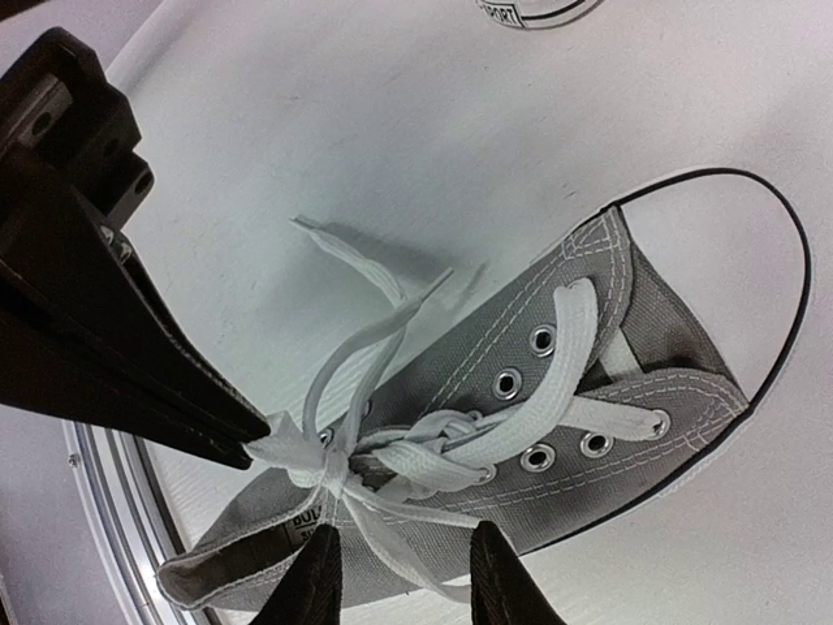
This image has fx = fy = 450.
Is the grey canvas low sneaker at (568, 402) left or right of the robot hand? Right.
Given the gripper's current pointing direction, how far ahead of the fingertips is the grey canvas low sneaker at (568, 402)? About 21 mm.
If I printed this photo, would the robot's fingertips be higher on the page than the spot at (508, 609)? Yes.
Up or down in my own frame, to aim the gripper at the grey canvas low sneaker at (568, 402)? Up.
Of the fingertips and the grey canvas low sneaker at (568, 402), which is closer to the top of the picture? The grey canvas low sneaker at (568, 402).
